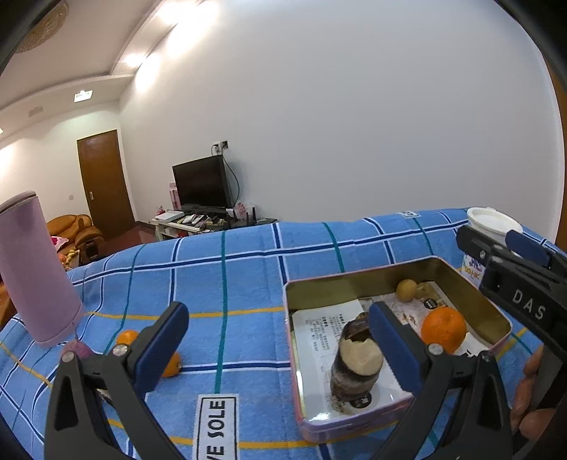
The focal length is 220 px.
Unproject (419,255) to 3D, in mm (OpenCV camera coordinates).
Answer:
(212, 20, 274)

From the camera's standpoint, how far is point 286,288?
213mm

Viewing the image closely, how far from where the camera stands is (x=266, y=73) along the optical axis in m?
1.184

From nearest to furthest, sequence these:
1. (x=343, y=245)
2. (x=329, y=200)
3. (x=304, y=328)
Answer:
(x=304, y=328)
(x=343, y=245)
(x=329, y=200)

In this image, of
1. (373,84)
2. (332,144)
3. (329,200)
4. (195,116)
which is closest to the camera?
(373,84)

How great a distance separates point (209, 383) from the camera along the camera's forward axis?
6.31 inches

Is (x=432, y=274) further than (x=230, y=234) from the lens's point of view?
No

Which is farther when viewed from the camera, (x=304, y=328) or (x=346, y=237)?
(x=346, y=237)

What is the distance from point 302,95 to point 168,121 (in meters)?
1.744

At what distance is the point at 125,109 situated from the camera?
268.1 cm

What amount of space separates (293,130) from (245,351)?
1380mm

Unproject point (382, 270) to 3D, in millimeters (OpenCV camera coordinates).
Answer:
(118, 31, 223)

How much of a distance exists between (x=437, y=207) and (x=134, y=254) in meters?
1.307

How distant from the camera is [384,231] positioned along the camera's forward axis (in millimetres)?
297

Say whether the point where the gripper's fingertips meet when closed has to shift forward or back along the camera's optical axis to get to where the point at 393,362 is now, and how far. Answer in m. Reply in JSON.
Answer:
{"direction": "back", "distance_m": 0.058}

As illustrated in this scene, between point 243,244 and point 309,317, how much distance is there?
14.0cm

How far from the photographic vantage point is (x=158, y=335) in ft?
0.245

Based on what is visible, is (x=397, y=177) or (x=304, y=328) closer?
(x=304, y=328)

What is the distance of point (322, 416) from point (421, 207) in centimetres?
121.5

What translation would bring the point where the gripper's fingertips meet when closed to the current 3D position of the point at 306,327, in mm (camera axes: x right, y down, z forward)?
(31, 55, 85)

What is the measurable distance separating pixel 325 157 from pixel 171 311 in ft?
4.328

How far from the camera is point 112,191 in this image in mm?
3254

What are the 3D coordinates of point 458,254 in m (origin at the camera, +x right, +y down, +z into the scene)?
(0.303, 0.020, 0.268)

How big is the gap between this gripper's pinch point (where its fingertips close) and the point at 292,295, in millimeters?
100

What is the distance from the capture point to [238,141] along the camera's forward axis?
1572 millimetres

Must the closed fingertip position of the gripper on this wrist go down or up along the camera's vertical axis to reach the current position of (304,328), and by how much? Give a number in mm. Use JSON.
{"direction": "down", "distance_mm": 56}

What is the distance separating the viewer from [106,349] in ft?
0.599
